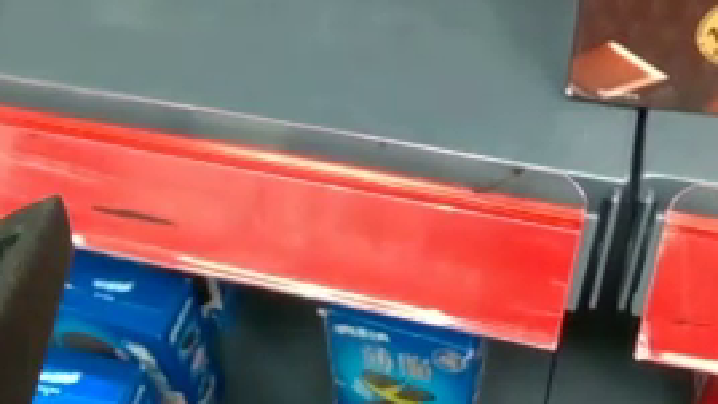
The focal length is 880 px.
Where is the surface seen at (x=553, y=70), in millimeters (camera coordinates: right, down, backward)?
(56, -38, -258)

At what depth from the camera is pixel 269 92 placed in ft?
0.85

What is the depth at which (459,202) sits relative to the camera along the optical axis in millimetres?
235

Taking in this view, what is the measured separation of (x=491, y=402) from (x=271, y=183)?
0.43m

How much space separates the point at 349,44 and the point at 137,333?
308 millimetres

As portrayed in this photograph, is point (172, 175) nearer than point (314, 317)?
Yes

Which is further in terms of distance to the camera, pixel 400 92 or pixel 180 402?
pixel 180 402

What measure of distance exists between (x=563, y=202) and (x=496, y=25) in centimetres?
7.0

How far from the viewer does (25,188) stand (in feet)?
0.90

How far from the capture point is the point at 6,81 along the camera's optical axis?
269mm

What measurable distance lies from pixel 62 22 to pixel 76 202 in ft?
0.20

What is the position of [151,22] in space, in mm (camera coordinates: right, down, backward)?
(-67, -58, -285)

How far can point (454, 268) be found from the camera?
24.5 centimetres

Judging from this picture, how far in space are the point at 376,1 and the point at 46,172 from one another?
0.12 meters

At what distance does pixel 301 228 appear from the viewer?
0.25 m

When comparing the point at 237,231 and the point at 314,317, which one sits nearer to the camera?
the point at 237,231

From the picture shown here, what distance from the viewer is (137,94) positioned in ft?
0.85

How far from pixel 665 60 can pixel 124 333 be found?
384mm

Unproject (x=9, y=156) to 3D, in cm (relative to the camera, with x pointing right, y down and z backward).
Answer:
(-10.8, -1.4, -27.0)

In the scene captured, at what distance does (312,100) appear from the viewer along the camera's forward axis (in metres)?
0.26

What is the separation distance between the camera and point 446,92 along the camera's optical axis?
254mm
